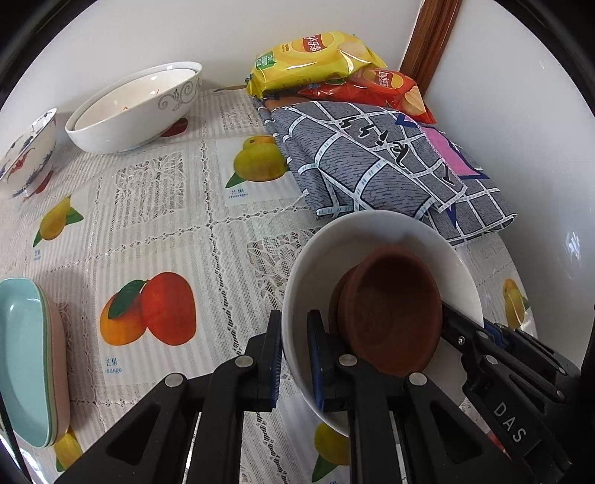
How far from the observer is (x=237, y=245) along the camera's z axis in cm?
16.6

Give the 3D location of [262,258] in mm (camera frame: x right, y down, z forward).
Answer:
(-23, 0, 165)

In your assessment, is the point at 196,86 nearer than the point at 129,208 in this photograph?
No

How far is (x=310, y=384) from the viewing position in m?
0.082

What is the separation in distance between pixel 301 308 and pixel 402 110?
0.310 m

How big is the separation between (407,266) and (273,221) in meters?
0.107

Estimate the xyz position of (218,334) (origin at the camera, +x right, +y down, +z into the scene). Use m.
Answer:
(-0.048, 0.049, 0.137)

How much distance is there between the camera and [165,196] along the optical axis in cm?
17.9

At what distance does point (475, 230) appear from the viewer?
18.5cm

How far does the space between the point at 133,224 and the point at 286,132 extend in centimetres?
16.1

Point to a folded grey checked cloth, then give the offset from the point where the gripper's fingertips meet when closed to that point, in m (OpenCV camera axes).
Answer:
(387, 164), offset (0.063, -0.098, 0.005)

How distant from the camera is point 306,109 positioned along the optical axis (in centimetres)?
18.9

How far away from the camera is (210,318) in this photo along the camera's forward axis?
0.141 m

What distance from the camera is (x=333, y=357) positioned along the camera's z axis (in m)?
0.080

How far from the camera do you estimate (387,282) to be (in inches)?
4.90

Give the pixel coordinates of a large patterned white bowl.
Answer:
[134,108]

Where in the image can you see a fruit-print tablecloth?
(156,223)

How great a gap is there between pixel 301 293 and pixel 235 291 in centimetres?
6.1

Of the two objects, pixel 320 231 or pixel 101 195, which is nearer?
pixel 320 231

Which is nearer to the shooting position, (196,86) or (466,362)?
(466,362)

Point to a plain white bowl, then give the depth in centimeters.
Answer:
[376, 238], 12.7 centimeters

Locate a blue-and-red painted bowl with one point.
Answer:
(26, 153)
